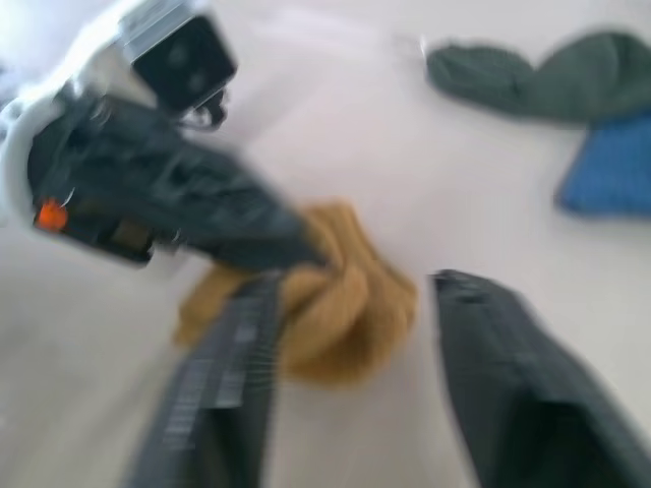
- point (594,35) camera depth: 26.1 cm
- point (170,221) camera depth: 11.9 cm
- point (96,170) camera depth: 12.1 cm
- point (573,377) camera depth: 6.1 cm
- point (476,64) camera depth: 29.9 cm
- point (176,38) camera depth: 16.6 cm
